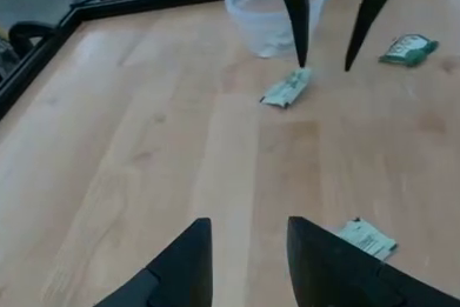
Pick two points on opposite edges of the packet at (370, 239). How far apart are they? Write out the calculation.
Real span ≈ 3.0 cm
Endpoints: (346, 225), (391, 252)
Apparent span = √((391 - 346)² + (252 - 225)²) = 52 px
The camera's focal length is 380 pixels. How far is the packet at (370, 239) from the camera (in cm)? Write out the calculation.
Distance = focal length × real span / apparent span = 380 × 3.0 / 52 = 21.9 cm
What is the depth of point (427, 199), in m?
0.244
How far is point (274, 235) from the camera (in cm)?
25.0
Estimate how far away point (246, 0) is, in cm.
42.8
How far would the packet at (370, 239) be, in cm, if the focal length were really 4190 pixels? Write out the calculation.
Distance = focal length × real span / apparent span = 4190 × 3.0 / 52 = 241.7 cm
